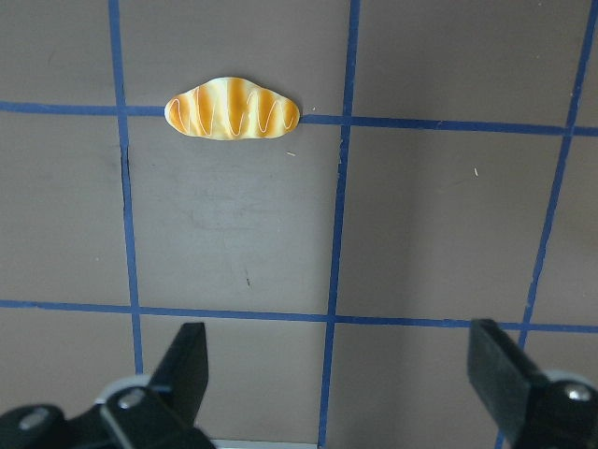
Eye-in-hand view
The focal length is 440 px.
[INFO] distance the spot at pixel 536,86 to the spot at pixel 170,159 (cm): 39.8
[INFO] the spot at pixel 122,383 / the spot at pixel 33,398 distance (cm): 12.8
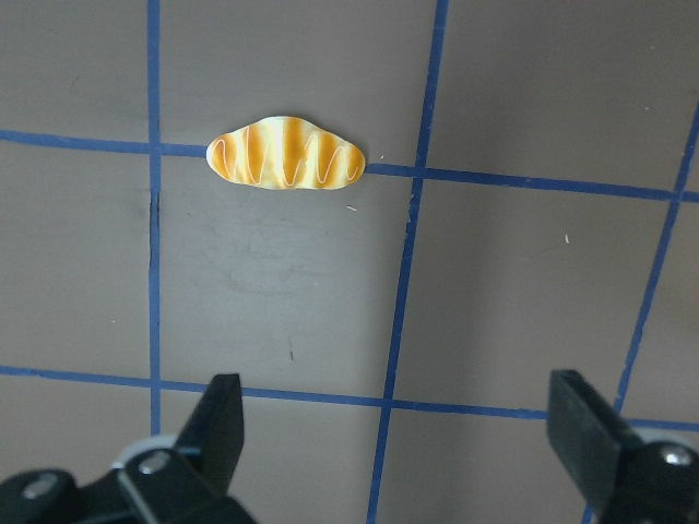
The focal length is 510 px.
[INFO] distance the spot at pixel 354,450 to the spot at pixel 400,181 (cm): 29.3
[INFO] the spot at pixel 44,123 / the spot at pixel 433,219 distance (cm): 36.2
